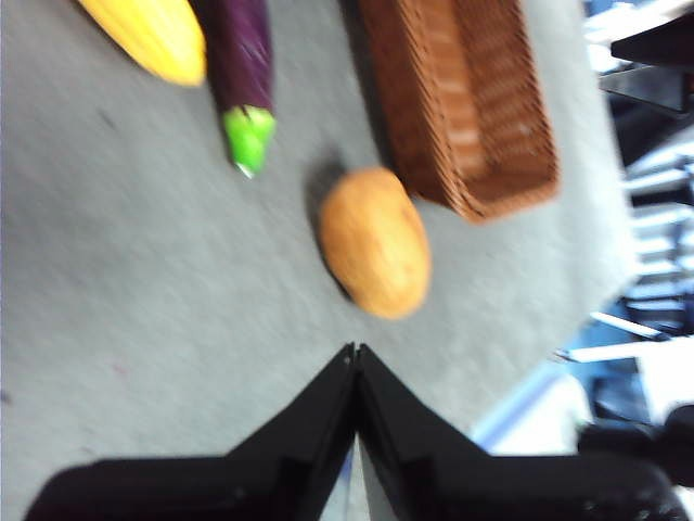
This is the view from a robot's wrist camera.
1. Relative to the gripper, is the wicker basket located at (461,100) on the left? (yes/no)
No
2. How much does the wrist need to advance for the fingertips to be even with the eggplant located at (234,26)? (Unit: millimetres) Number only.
157
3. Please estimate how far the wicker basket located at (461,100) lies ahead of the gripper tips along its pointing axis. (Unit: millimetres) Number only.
364
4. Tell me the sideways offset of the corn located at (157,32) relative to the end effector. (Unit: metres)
left by 0.086
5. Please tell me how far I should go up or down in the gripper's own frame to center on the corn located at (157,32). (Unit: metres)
up by 0.090
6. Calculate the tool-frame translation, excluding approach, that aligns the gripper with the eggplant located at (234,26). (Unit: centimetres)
left by 6.0, up by 9.5
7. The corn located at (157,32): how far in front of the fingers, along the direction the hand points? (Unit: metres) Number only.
0.122
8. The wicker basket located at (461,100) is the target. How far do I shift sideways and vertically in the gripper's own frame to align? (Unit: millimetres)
right by 98, up by 51
